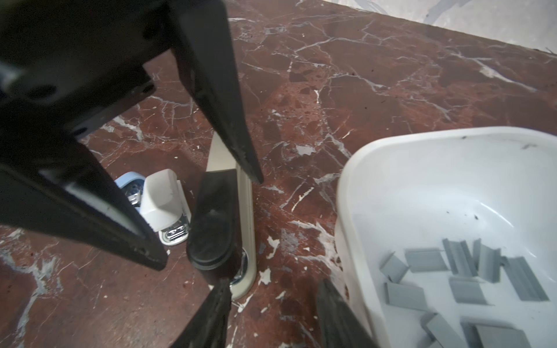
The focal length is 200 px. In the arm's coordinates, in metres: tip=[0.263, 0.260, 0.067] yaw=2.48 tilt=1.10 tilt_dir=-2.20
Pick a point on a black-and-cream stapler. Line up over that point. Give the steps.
Black-and-cream stapler: at (215, 223)
Going straight down, the gripper lands at: (274, 301)
Error right in the picture ≈ -0.030 m
Error up in the picture ≈ 0.031 m
Picture right, in the arm's axes = (cos(yaw), sin(yaw)) = (cos(2.48), sin(2.48)) = (-0.789, 0.614)
Picture up, in the arm's axes = (-sin(yaw), cos(yaw)) = (-0.614, -0.789)
Move = error right · picture right + error up · picture up = -0.030 · (-0.789, 0.614) + 0.031 · (-0.614, -0.789) = (0.005, -0.043) m
Target = tip + move = (0.263, 0.260) + (0.005, -0.043) = (0.268, 0.217) m
Distance to move = √(0.005² + (-0.043)²) = 0.043 m
Lined up before the move (within 0.02 m)? 0.043 ≥ 0.02, so no
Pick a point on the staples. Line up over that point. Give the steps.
Staples: at (470, 271)
Going straight down, the gripper lands at: (274, 301)
Error right in the picture ≈ 0.143 m
Error up in the picture ≈ 0.015 m
Picture right, in the arm's axes = (cos(yaw), sin(yaw)) = (cos(2.48), sin(2.48)) = (-0.789, 0.614)
Picture up, in the arm's axes = (-sin(yaw), cos(yaw)) = (-0.614, -0.789)
Move = error right · picture right + error up · picture up = 0.143 · (-0.789, 0.614) + 0.015 · (-0.614, -0.789) = (-0.122, 0.076) m
Target = tip + move = (0.263, 0.260) + (-0.122, 0.076) = (0.141, 0.336) m
Distance to move = √((-0.122)² + 0.076²) = 0.144 m
Lined up before the move (within 0.02 m)? 0.144 ≥ 0.02, so no
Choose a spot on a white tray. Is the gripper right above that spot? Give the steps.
White tray: at (452, 186)
Going straight down, the gripper lands at: (274, 301)
Error right in the picture ≈ 0.154 m
Error up in the picture ≈ 0.074 m
Picture right, in the arm's axes = (cos(yaw), sin(yaw)) = (cos(2.48), sin(2.48)) = (-0.789, 0.614)
Picture up, in the arm's axes = (-sin(yaw), cos(yaw)) = (-0.614, -0.789)
Move = error right · picture right + error up · picture up = 0.154 · (-0.789, 0.614) + 0.074 · (-0.614, -0.789) = (-0.167, 0.036) m
Target = tip + move = (0.263, 0.260) + (-0.167, 0.036) = (0.096, 0.296) m
Distance to move = √((-0.167)² + 0.036²) = 0.171 m
Lined up (within 0.02 m)? 0.171 ≥ 0.02, so no
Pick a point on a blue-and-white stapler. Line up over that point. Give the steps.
Blue-and-white stapler: at (156, 204)
Going straight down, the gripper lands at: (274, 301)
Error right in the picture ≈ -0.082 m
Error up in the picture ≈ 0.054 m
Picture right, in the arm's axes = (cos(yaw), sin(yaw)) = (cos(2.48), sin(2.48)) = (-0.789, 0.614)
Picture up, in the arm's axes = (-sin(yaw), cos(yaw)) = (-0.614, -0.789)
Move = error right · picture right + error up · picture up = -0.082 · (-0.789, 0.614) + 0.054 · (-0.614, -0.789) = (0.032, -0.093) m
Target = tip + move = (0.263, 0.260) + (0.032, -0.093) = (0.295, 0.167) m
Distance to move = √(0.032² + (-0.093)²) = 0.098 m
Lined up before the move (within 0.02 m)? 0.098 ≥ 0.02, so no
